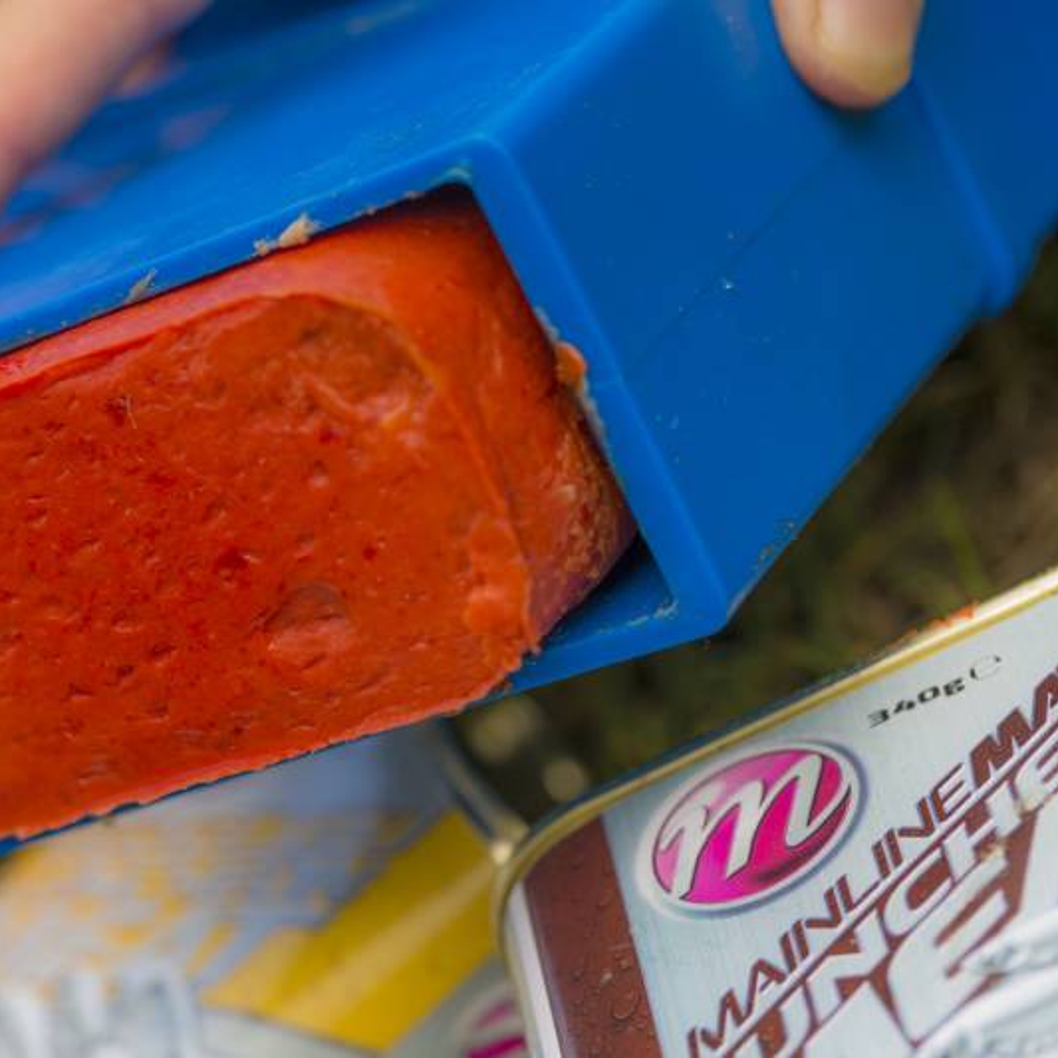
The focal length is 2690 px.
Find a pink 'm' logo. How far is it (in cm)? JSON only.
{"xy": [753, 826], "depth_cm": 32.6}
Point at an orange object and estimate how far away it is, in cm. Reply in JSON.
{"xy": [197, 532], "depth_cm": 31.3}
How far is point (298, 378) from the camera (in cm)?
30.2
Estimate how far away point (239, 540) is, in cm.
31.1
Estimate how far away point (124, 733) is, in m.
0.330
